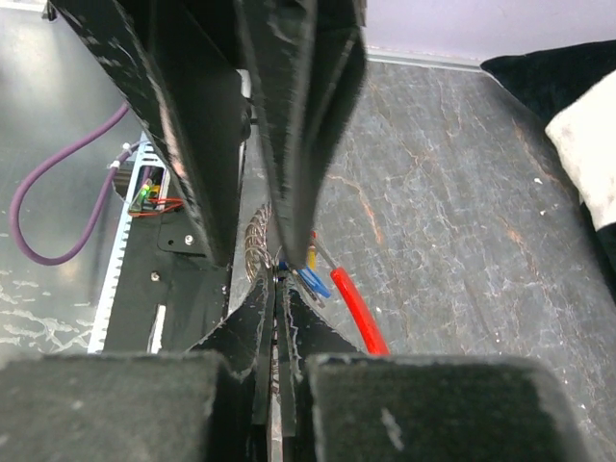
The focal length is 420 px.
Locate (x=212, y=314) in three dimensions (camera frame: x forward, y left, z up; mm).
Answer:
(424, 99, -86)

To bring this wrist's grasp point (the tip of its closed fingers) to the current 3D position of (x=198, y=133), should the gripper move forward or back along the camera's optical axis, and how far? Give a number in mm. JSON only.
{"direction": "back", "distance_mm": 21}

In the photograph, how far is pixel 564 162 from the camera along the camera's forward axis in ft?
1.691

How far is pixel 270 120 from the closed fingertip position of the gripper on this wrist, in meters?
0.060

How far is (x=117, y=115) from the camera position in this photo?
0.498 m

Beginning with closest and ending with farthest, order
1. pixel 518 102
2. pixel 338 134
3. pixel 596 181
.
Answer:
pixel 338 134
pixel 596 181
pixel 518 102

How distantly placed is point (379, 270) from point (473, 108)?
292 millimetres

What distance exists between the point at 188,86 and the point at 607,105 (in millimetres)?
513

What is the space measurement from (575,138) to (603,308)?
0.198 metres

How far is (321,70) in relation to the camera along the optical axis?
0.424 ft

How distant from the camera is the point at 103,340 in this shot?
39.7cm

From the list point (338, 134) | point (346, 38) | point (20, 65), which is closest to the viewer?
point (346, 38)

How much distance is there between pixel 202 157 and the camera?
5.08 inches

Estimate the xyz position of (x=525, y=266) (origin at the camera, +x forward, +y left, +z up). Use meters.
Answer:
(0.500, -0.252, -0.041)

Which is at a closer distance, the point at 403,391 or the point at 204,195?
the point at 403,391

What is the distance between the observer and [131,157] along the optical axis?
0.488m

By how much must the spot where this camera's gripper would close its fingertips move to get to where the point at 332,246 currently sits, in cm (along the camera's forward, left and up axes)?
(32.9, -3.9, -0.1)

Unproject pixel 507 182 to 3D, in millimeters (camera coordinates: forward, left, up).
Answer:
(550, -255, 62)

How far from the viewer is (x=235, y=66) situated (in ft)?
0.517

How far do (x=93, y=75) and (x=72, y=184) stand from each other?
167 millimetres

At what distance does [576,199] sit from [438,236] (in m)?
0.200

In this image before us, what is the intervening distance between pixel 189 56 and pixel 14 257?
409 mm

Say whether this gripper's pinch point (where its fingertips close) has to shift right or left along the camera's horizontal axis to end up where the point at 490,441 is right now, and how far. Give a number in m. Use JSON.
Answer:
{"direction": "right", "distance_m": 0.024}

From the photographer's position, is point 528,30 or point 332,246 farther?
point 528,30

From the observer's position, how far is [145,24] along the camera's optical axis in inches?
4.08

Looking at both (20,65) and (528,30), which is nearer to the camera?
(20,65)

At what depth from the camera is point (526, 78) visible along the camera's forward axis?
544 millimetres
